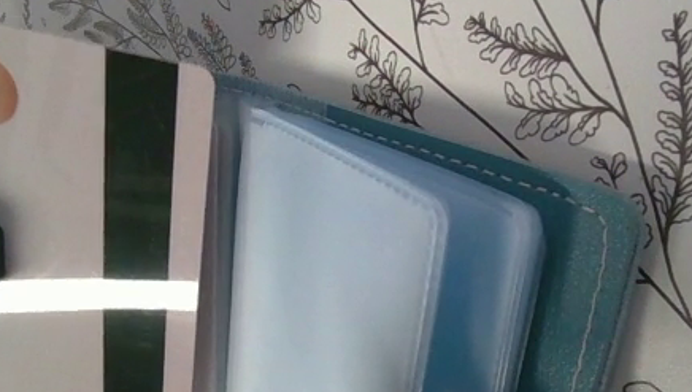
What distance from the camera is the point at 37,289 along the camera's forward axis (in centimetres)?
14.1

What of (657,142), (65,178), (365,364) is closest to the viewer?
(657,142)

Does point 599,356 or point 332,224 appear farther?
point 332,224

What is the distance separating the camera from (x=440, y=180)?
3.70 inches

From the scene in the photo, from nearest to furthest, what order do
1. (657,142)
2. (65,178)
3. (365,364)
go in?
1. (657,142)
2. (365,364)
3. (65,178)

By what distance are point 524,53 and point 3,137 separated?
0.306ft

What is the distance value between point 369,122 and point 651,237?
0.049 metres

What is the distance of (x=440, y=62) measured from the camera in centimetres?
10.5

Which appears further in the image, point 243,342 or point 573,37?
point 243,342

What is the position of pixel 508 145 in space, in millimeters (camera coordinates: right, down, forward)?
(24, -7, 97)

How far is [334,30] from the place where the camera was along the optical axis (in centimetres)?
12.2

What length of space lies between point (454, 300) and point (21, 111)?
0.280 ft

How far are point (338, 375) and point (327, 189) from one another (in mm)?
30

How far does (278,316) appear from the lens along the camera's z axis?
0.124 metres

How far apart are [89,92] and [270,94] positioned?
3.0 centimetres

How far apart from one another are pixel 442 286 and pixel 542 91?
0.099ft

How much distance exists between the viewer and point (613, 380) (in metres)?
0.089

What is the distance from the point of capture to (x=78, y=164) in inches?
5.12

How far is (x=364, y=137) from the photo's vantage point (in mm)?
111

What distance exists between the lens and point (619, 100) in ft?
0.276

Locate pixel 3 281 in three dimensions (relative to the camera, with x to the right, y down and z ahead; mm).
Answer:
(-66, 17, 141)

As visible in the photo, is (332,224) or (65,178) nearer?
(332,224)

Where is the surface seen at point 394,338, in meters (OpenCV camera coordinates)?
(0.007, 0.021, 0.097)
